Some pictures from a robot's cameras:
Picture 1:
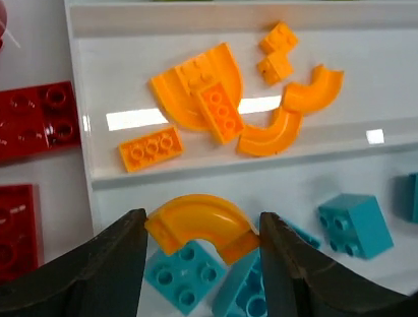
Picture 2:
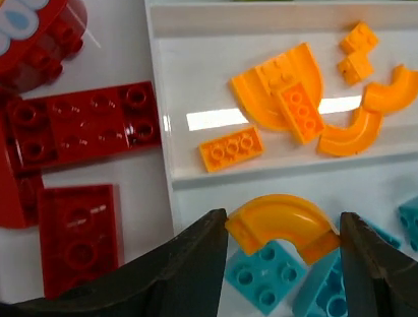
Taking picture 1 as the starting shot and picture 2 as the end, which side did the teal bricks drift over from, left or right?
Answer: Left.
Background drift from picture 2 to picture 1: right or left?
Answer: Left.
